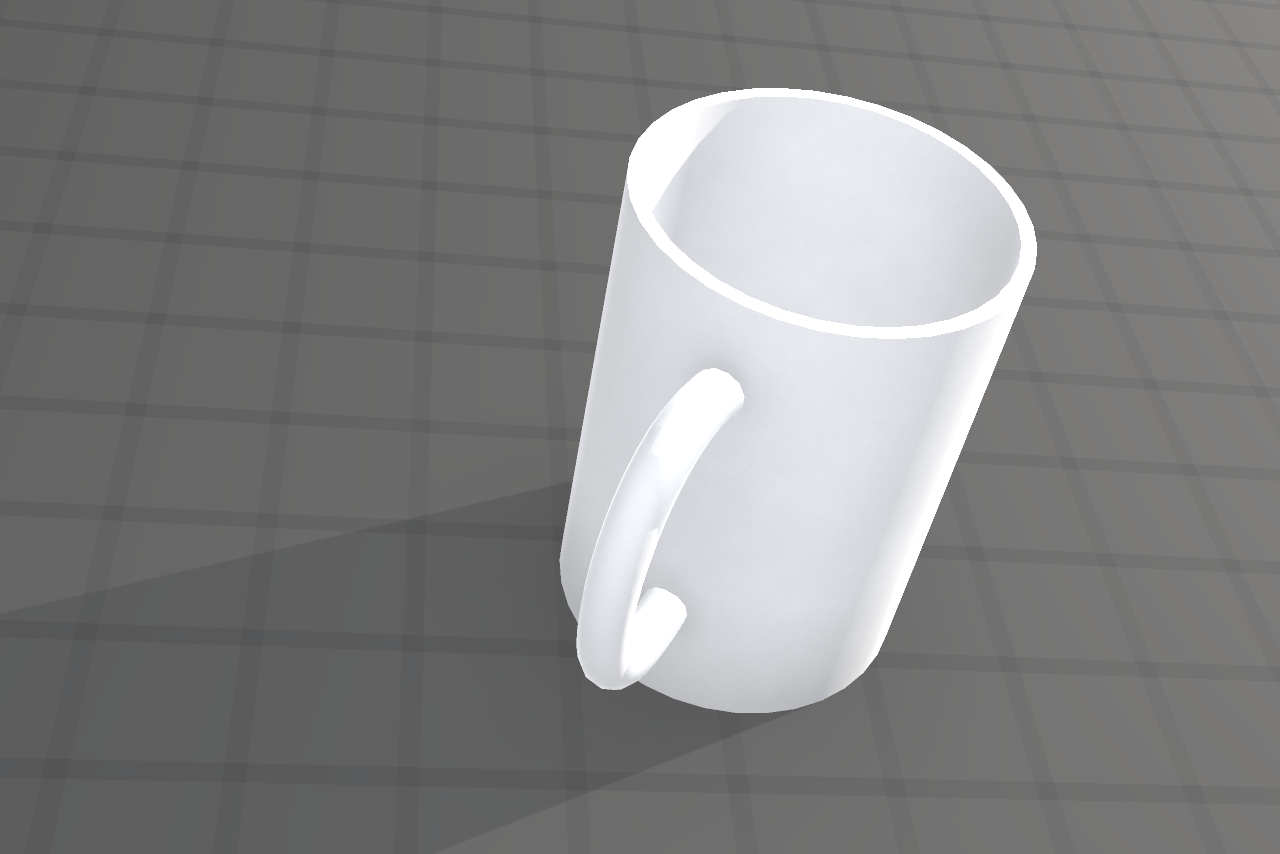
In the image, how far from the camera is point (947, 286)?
33.1 cm

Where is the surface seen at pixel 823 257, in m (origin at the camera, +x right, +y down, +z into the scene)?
(0.040, -0.037, 0.350)

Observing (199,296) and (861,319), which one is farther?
(199,296)

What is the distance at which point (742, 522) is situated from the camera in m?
0.303

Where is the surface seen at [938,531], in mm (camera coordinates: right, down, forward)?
(73, 26, 392)

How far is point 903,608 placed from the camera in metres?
0.371

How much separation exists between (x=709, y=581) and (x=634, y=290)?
0.204 feet

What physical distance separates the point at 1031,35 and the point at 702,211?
300 mm

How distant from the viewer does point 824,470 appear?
11.49 inches

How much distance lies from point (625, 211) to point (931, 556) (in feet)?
0.450

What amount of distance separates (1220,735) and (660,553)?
140 millimetres

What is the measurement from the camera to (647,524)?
268 mm

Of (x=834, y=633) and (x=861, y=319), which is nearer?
(x=834, y=633)

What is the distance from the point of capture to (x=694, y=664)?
333mm

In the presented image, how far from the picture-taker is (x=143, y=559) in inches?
13.70

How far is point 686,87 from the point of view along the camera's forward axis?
1.721 feet

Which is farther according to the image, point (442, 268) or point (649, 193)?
point (442, 268)
